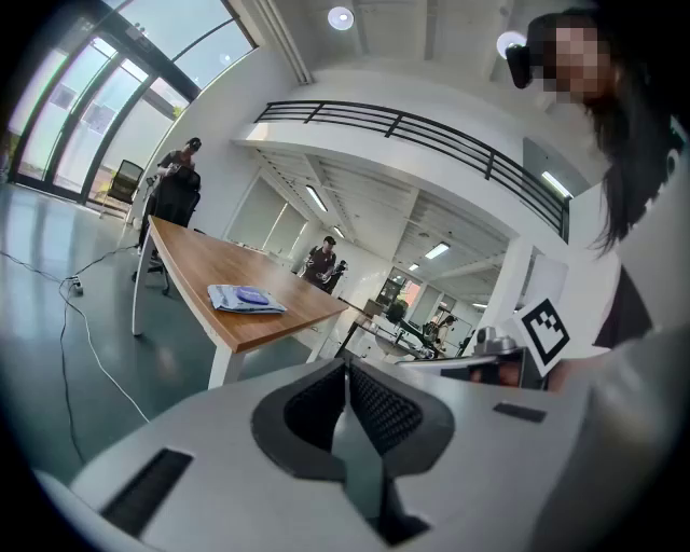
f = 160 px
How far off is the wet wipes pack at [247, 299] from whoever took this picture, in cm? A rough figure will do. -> Roughly 39 cm
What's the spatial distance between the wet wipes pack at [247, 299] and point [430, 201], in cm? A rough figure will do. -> Roughly 274 cm
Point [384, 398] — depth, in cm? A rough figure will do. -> Roughly 7 cm
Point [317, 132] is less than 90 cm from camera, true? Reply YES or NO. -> NO
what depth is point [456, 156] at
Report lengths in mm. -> Roughly 1612 mm
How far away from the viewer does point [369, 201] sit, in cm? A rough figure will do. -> Roughly 317 cm
